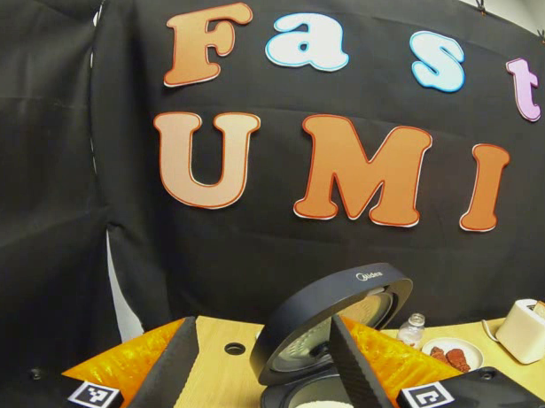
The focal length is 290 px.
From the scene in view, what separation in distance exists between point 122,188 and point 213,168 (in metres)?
0.330

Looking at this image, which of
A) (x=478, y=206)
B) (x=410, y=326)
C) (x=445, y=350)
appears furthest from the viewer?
(x=478, y=206)

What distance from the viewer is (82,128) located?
727 mm

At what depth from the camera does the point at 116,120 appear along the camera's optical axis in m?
0.778

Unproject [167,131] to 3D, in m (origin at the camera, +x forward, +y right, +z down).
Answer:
(0.772, -0.307, -0.246)

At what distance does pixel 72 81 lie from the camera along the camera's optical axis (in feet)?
2.119

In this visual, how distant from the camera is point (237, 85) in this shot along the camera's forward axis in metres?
0.715

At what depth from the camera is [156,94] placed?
753mm

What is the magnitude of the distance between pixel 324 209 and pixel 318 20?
629 millimetres

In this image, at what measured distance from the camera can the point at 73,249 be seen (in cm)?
67.1

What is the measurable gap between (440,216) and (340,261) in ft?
1.098

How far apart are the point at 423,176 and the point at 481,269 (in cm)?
43.5

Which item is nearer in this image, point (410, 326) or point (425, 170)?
point (410, 326)

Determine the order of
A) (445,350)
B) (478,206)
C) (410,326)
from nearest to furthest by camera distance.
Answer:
(410,326), (445,350), (478,206)

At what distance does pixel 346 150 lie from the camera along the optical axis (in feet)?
2.312

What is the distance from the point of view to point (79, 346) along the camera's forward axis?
625mm

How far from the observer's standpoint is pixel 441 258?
74.2cm

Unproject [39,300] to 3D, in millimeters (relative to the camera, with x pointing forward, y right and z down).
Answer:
(505, -600, 282)

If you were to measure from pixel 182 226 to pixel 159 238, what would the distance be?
142 millimetres

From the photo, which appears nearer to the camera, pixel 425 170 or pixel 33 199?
pixel 33 199

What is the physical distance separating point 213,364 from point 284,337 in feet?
1.551

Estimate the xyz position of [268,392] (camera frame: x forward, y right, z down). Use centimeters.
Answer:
(34.1, -0.2, 32.5)
